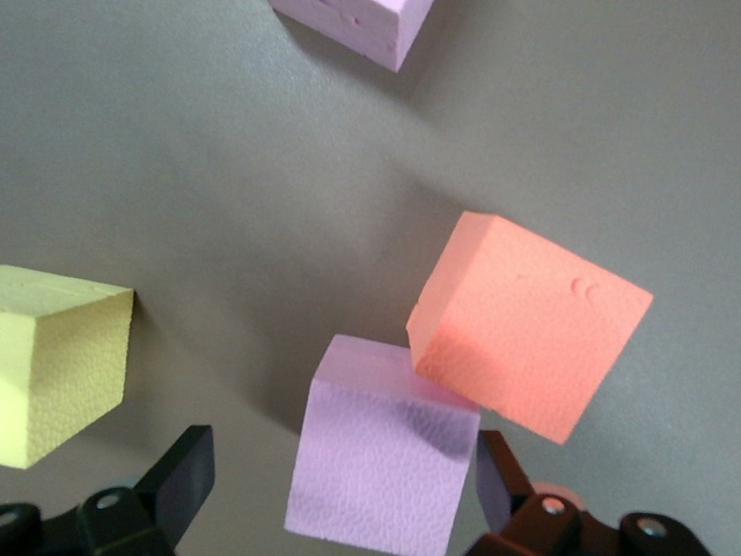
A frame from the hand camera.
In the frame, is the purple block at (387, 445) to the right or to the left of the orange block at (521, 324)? Left
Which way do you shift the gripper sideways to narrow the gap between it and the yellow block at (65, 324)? Left
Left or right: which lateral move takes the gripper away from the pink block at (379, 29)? Left
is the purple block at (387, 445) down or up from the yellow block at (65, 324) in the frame Down
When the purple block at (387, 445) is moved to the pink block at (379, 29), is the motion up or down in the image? Up
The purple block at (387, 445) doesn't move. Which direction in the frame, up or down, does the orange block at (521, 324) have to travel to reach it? Down
